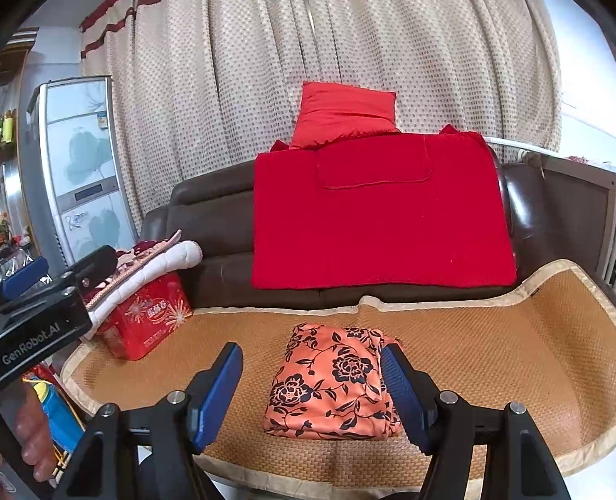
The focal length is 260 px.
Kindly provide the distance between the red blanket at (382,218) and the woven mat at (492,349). about 498 mm
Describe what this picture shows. A two-fingered gripper is held in front of a dark sofa with a tan mat on its seat, a floral cloth item on the mat, red fabric over the backrest and patterned curtains behind.
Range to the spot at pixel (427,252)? about 717 mm
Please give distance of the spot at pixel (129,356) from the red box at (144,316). about 134 mm
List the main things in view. Sofa, woven mat, red cloth, red cushion, floral cloth item, red box, curtains, gripper
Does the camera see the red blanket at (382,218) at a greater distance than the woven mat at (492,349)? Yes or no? yes
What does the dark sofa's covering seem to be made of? It seems to be made of leather or imitation leather.
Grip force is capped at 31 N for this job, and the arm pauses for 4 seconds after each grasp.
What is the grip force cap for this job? 31 N
